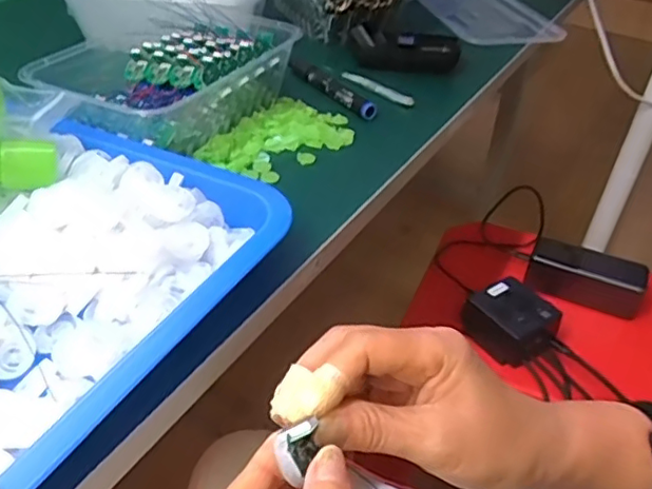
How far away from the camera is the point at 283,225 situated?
37.1 cm

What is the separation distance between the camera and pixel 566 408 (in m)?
0.324

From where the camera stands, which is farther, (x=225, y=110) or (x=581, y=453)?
(x=225, y=110)

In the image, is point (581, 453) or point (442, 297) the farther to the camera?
point (442, 297)

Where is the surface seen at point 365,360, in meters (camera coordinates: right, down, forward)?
(0.018, 0.052, 0.278)

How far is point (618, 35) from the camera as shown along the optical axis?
7.271ft

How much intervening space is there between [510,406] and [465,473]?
0.129ft

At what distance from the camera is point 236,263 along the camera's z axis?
351mm

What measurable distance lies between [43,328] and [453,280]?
20.57 inches

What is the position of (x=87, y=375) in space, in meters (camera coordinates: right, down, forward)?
(-0.115, 0.063, 0.300)

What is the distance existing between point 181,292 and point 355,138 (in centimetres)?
24.0

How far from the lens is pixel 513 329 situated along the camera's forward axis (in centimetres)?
65.1

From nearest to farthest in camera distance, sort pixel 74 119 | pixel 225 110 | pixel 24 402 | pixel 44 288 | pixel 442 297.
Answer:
pixel 24 402 < pixel 44 288 < pixel 74 119 < pixel 225 110 < pixel 442 297

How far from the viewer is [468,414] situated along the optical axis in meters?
0.279

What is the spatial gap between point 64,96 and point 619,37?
7.526 feet

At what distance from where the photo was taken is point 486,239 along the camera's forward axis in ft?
2.647

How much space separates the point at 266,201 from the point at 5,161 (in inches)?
6.00

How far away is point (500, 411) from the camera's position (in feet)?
0.950

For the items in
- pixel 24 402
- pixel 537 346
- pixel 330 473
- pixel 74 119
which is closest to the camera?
pixel 330 473

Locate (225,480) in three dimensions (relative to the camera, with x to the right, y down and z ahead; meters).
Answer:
(-0.101, 0.236, 0.625)

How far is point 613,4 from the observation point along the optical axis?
2.078 metres

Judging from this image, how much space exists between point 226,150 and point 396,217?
1.236 metres
